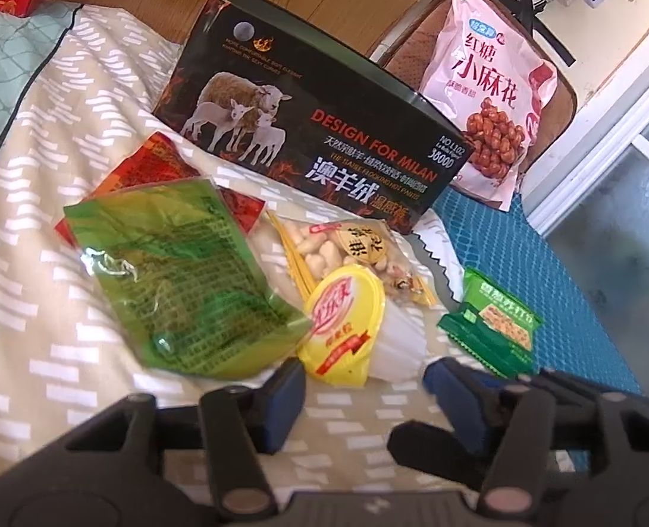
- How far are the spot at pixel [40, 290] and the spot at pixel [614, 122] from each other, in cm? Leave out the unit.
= 78.9
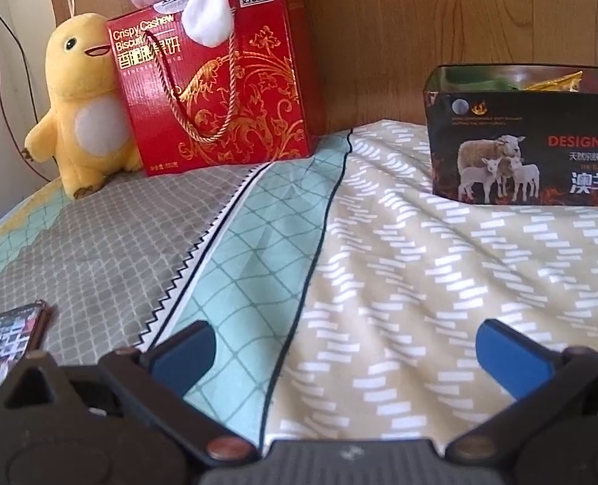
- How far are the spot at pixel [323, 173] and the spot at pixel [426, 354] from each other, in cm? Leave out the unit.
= 22.4
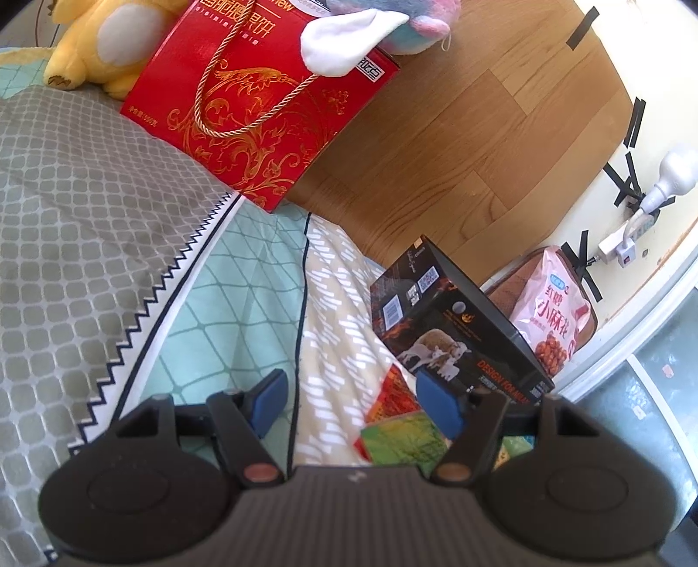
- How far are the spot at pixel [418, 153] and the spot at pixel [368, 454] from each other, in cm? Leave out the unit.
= 35.8
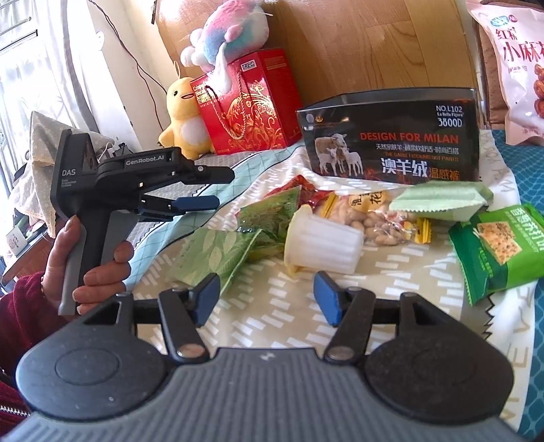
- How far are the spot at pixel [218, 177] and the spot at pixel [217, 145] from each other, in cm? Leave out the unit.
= 35.5
